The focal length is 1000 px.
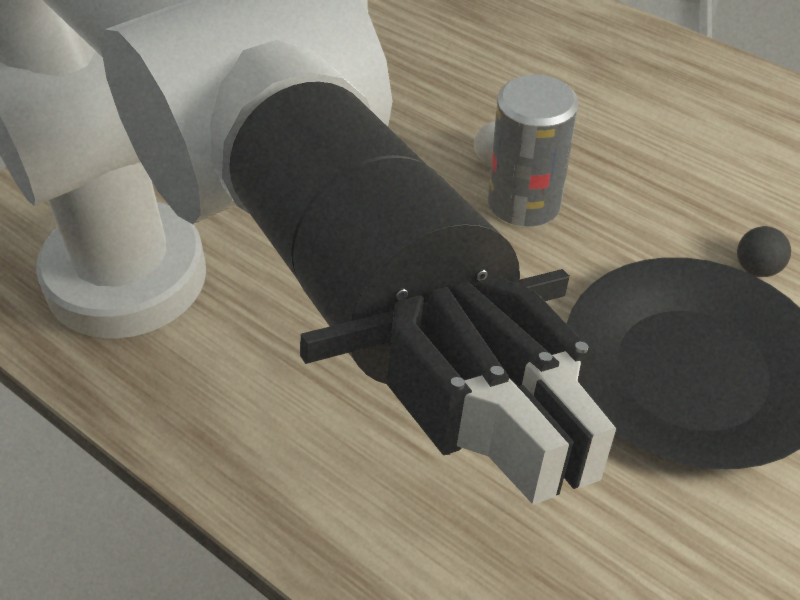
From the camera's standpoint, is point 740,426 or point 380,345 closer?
point 380,345

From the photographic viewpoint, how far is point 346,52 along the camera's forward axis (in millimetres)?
483

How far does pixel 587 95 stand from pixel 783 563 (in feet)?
1.69

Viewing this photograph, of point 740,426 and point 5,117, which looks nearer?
point 5,117

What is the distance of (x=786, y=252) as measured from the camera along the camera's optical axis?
2.701 feet

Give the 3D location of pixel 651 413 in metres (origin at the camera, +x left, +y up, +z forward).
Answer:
(-0.190, -0.086, 0.753)

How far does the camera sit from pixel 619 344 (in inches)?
31.37

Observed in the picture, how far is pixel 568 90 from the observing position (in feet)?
2.69

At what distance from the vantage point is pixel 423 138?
38.14 inches

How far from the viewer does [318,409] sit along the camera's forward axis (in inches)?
29.92

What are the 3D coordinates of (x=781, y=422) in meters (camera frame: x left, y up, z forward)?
(-0.282, -0.091, 0.740)

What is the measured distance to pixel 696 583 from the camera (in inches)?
26.32

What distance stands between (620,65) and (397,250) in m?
0.77

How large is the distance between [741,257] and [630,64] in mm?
302

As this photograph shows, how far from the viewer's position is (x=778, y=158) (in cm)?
95.1

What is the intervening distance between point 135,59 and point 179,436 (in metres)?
0.36
